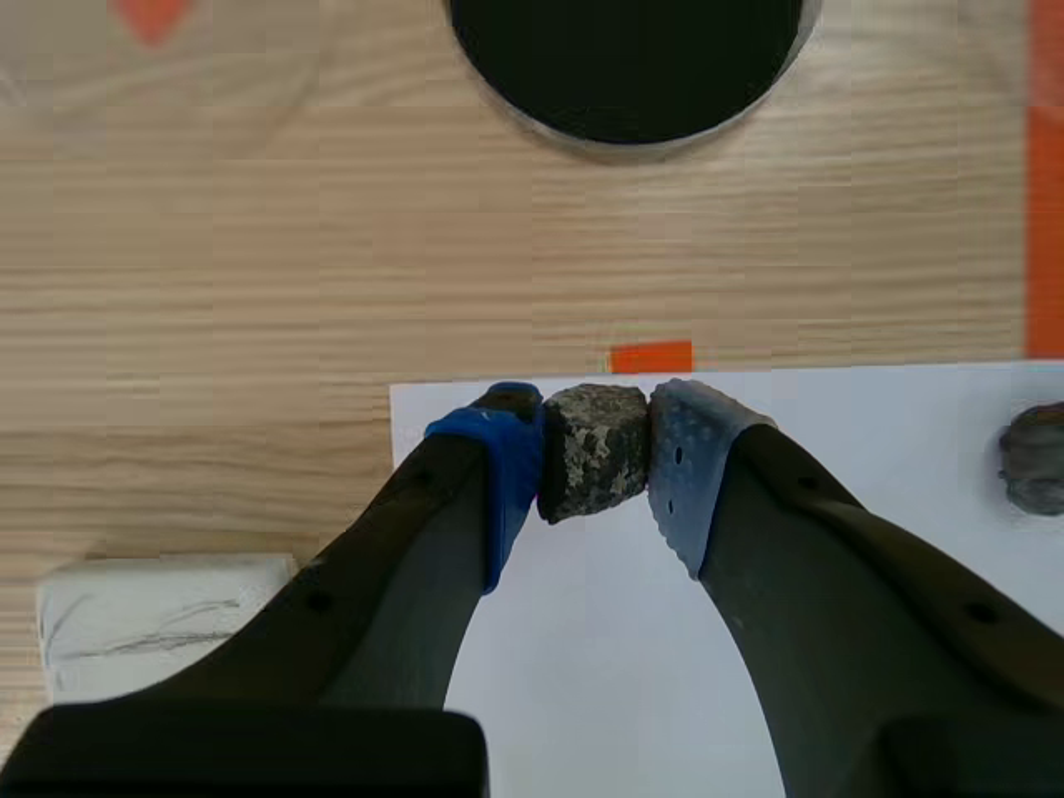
If I want to set a napkin beside the white block at pixel 158,617 on the side facing the grey-brown speckled mineral at pixel 594,451, which side of the white block at pixel 158,617 is that in the image, right or left? right
Suppose the white block at pixel 158,617 is moved to where the grey-brown speckled mineral at pixel 594,451 now sits. Which way does it go in the image, left or right? right
